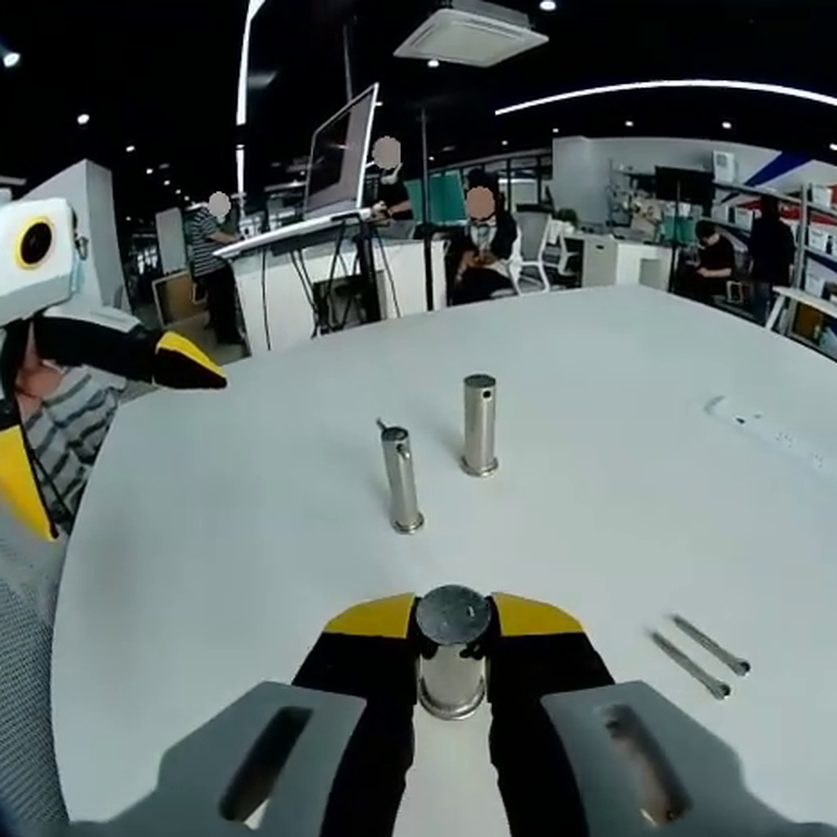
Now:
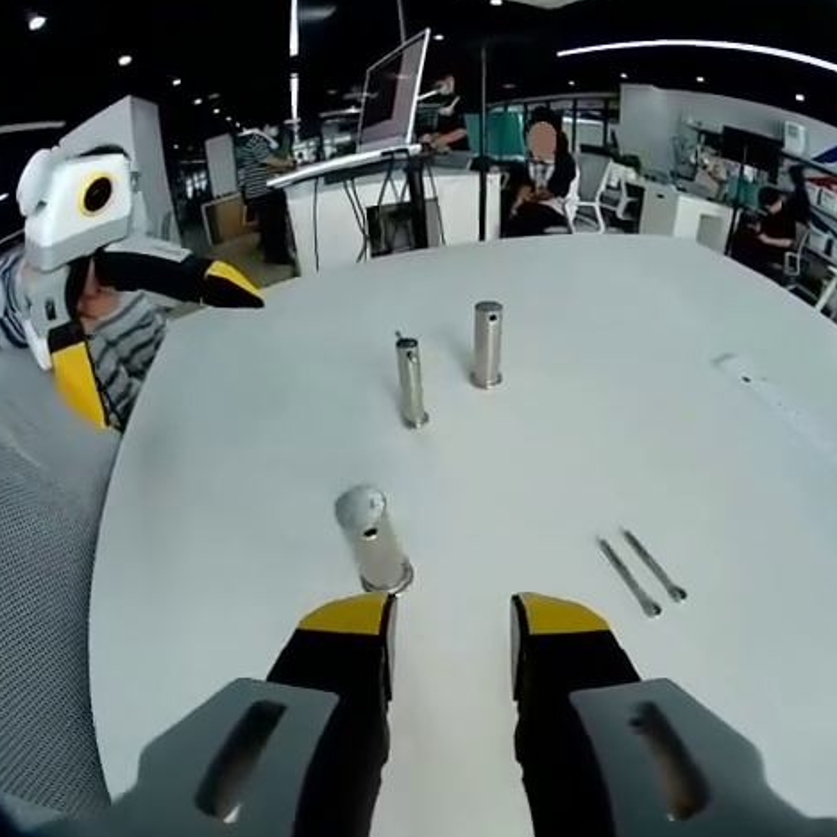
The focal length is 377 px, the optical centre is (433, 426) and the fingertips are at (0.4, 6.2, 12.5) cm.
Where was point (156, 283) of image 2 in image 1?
[102, 357]
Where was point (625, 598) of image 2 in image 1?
[687, 684]
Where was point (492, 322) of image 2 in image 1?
[486, 399]
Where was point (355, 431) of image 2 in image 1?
[337, 541]
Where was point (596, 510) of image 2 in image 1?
[637, 599]
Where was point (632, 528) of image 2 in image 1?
[680, 611]
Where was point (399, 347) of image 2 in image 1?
[386, 440]
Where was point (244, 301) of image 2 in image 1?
[202, 380]
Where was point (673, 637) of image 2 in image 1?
[743, 715]
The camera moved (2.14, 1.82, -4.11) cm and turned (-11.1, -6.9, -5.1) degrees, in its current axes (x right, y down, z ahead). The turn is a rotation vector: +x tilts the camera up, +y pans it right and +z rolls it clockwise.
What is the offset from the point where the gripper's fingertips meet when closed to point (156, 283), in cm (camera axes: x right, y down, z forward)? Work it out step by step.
In image 1: (102, 357)
Lens distortion: too large to triangulate
Depth by eye ≈ 19.1 cm
Right of the camera ≈ -18.9 cm
Down from the camera ≈ -9.8 cm
Offset = (right, down, depth) − fingertips = (-18.9, -9.8, 19.1) − (0.4, 6.2, 12.5) = (-19.3, -16.0, 6.6) cm
Would the fingertips close on that exact spot? no
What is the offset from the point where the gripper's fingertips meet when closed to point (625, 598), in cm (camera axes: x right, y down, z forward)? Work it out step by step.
In image 1: (687, 684)
Lens distortion: too large to triangulate
Depth by eye ≈ 15.7 cm
Right of the camera ≈ 9.6 cm
Down from the camera ≈ 8.6 cm
Offset = (right, down, depth) − fingertips = (9.6, 8.6, 15.7) − (0.4, 6.2, 12.5) = (9.2, 2.4, 3.2) cm
Would the fingertips close on that exact spot? no
